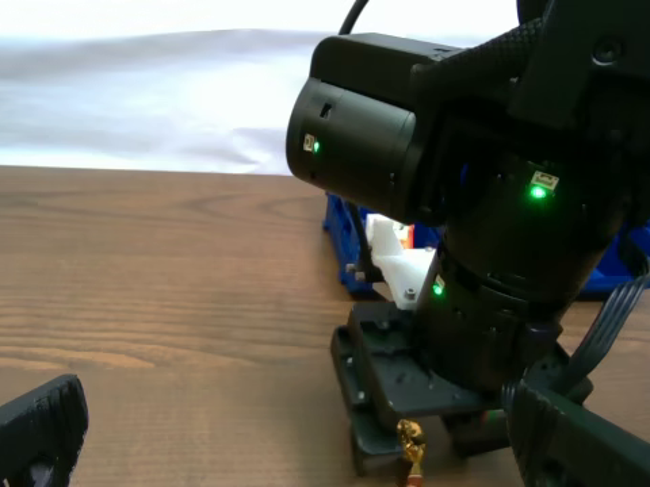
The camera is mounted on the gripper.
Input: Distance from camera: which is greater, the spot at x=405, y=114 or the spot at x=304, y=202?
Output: spot at x=304, y=202
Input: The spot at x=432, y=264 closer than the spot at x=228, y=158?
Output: yes
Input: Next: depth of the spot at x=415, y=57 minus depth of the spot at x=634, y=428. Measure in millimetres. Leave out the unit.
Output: -163
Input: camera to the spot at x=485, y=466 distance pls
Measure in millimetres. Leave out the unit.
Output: 278
